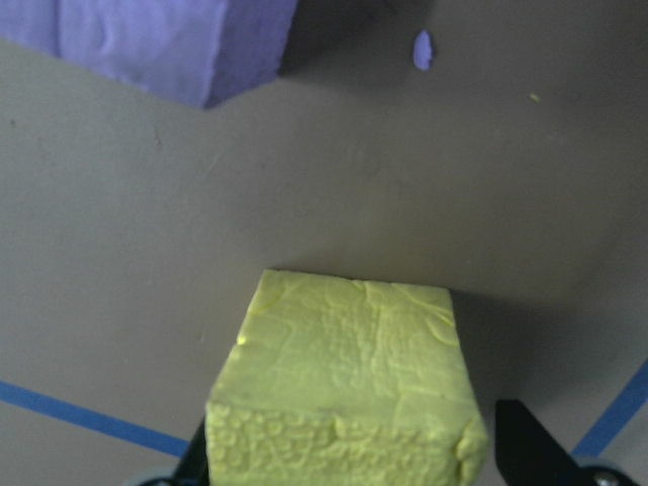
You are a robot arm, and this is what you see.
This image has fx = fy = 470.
depth of the small purple crumb at (423,47) (cm)	12.0
the point at (516,19) camera depth (cm)	11.6
the point at (244,256) camera distance (cm)	14.9
the point at (128,391) z-depth (cm)	17.6
more distant of the point at (118,458) / the point at (70,229)	point at (118,458)
line length the point at (118,458) to the small purple crumb at (423,47) (cm)	19.1
lens-to-point at (178,163) distance (cm)	13.8
